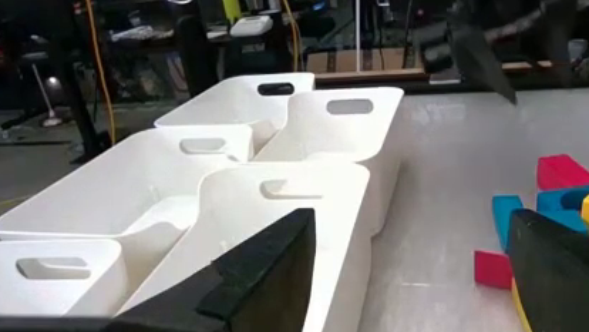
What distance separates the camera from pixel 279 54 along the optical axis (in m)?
2.488

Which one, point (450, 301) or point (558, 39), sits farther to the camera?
point (558, 39)

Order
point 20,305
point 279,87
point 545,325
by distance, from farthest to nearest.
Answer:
point 279,87, point 20,305, point 545,325

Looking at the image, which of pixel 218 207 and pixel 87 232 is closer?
pixel 218 207

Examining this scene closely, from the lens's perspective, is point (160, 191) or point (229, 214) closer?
point (229, 214)

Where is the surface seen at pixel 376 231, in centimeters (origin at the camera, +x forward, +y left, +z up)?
(39.8, -7.2, -5.7)

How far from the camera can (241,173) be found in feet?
1.270

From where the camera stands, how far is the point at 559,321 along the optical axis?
0.077m

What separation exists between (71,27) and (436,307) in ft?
9.238

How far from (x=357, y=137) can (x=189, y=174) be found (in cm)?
19.7

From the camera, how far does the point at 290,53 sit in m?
2.477

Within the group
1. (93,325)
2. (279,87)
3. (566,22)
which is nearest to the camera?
(93,325)

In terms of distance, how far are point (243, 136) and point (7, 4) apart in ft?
9.215

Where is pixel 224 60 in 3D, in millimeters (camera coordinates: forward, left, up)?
(2445, 356, 546)

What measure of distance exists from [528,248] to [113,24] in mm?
3485

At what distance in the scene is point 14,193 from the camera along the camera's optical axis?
9.886 feet

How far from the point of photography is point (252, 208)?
39.6 cm

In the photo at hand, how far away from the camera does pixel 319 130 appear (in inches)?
22.41

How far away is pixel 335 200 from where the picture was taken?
37.0 cm

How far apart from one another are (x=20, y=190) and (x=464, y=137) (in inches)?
122.64

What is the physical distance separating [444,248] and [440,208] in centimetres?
6.1

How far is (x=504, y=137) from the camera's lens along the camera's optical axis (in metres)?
0.530

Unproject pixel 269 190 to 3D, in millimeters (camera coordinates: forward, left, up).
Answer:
(387, 19, -20)
